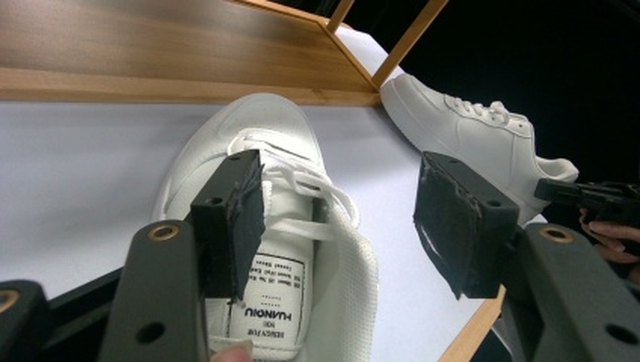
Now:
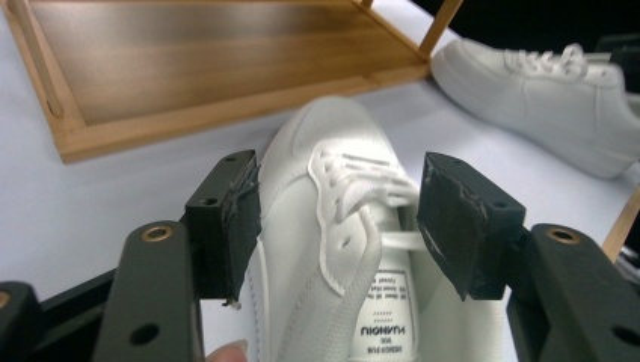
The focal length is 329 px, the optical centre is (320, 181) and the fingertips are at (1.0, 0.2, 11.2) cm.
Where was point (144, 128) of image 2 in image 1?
[65, 84]
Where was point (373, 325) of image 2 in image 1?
[259, 307]
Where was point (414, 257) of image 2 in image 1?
[319, 248]
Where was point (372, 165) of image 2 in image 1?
[292, 156]
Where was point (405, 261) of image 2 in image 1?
[307, 251]
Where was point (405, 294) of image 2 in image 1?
[299, 284]
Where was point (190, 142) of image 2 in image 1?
[116, 110]
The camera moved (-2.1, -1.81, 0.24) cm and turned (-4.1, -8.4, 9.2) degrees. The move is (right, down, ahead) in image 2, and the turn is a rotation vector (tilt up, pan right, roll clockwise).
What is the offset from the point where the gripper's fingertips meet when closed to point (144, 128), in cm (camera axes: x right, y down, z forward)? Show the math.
In image 1: (65, 84)
Lens distortion: small
With the camera's turn undone = (65, 84) rotated by (4.1, 8.4, -9.2) degrees = (118, 104)
Parallax in x = 118 - 144 = -26 px
Pixels from centre = 118 - 320 = -202 px
Depth = (focal length · move right - pixels from centre · move ahead) / parallax = (329 · (-2.1) - (-202) · 0.24) / (-26) = (-690.9 - (-48.48)) / (-26) = -642.42 / (-26) = 24.7 cm
Right of the camera = (x - centre x) · depth / focal length = (144 - 320) · 24.7 / 329 = -13.2 cm
Down from the camera = (y - centre y) · depth / focal length = (128 - 181) · 24.7 / 329 = -4.0 cm
From the fingertips = (right, down, depth) - fingertips = (-13.2, -4.0, 24.7) - (1.0, 0.2, 11.2) = (-14.2, -4.2, 13.5) cm
Would closing now pinch that exact spot? no
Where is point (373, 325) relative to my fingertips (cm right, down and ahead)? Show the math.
In image 1: (259, 307)
Lens distortion: small
With the camera's turn undone = (259, 307) rotated by (4.1, 8.4, -9.2) degrees = (327, 283)
Parallax in x = 327 - 373 = -46 px
Pixels from centre = 327 - 320 = 7 px
Depth = (focal length · move right - pixels from centre · move ahead) / parallax = (329 · (-2.1) - 7 · 0.24) / (-46) = (-690.9 - 1.68) / (-46) = -692.58 / (-46) = 15.1 cm
Right of the camera = (x - centre x) · depth / focal length = (373 - 320) · 15.1 / 329 = 2.4 cm
Down from the camera = (y - centre y) · depth / focal length = (325 - 181) · 15.1 / 329 = 6.6 cm
From the fingertips = (right, down, depth) - fingertips = (2.4, 6.6, 15.1) - (1.0, 0.2, 11.2) = (1.4, 6.4, 3.9) cm
Would closing now pinch that exact spot? no
